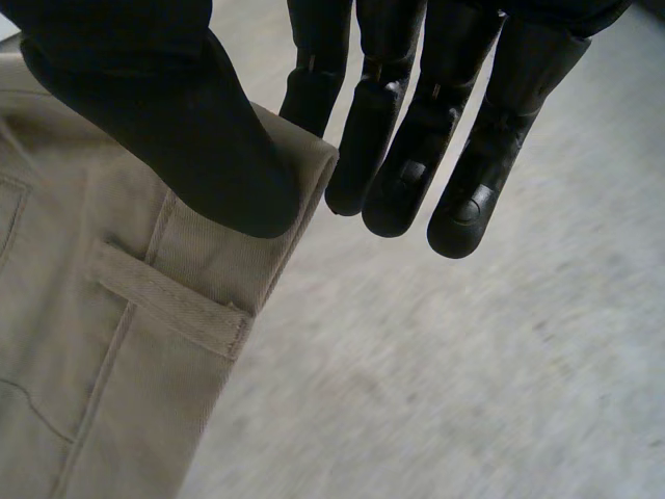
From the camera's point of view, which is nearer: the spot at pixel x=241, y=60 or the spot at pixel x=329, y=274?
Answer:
spot at pixel x=329, y=274
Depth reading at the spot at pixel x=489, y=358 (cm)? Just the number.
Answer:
66.6
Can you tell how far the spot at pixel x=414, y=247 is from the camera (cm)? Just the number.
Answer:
72.3
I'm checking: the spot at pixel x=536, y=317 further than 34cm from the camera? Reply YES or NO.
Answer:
YES.
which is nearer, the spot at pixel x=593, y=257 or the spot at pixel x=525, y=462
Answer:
spot at pixel x=525, y=462
